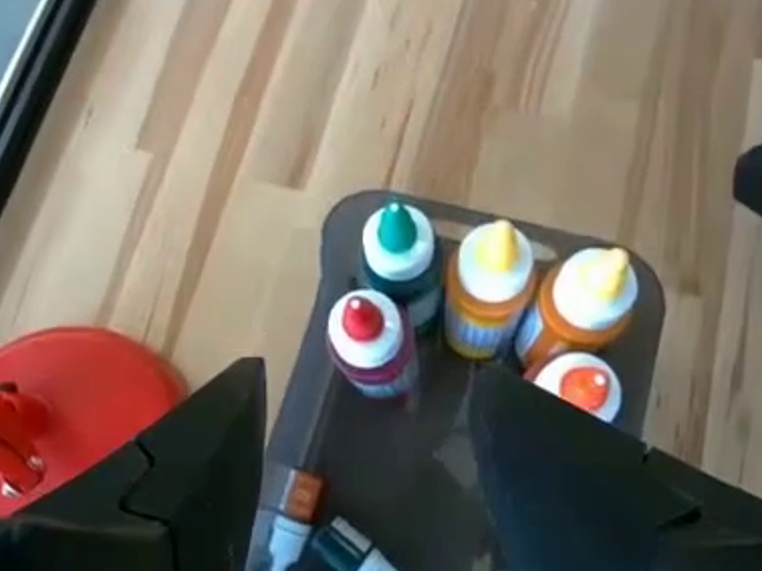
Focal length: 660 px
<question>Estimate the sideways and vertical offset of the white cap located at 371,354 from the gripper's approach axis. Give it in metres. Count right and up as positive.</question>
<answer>0.008, -0.053</answer>
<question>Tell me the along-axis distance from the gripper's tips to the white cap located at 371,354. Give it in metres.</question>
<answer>0.124</answer>
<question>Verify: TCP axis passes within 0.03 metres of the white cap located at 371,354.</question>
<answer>No</answer>
